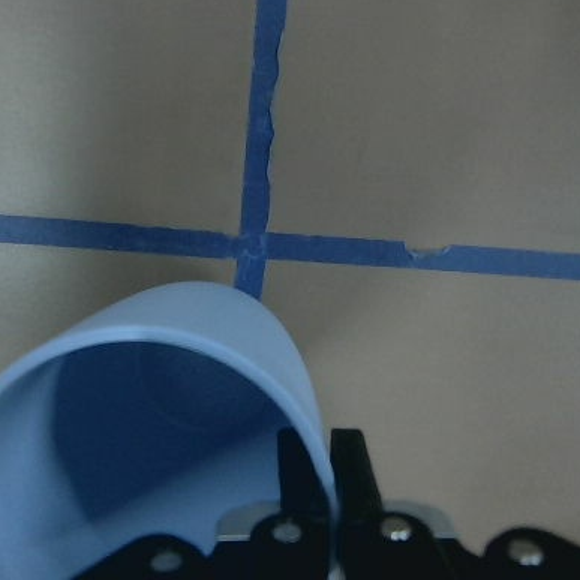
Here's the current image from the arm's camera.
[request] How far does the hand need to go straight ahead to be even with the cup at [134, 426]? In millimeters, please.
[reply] ~62 millimeters
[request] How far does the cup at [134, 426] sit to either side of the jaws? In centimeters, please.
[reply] 5.5 centimeters to the left
